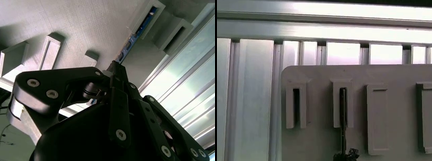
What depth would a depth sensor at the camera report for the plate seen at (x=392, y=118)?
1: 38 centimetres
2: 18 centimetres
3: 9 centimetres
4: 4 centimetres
2

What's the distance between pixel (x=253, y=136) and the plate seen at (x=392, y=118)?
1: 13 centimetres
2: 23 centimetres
1

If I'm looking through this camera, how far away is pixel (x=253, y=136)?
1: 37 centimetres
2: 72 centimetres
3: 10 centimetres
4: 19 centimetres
4

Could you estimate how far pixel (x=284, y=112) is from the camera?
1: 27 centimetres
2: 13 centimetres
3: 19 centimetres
3

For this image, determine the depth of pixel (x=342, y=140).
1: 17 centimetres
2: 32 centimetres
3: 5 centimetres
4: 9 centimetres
1

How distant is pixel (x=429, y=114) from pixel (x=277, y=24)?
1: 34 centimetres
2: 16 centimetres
2

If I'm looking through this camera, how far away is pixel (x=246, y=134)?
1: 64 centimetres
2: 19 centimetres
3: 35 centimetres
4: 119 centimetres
2

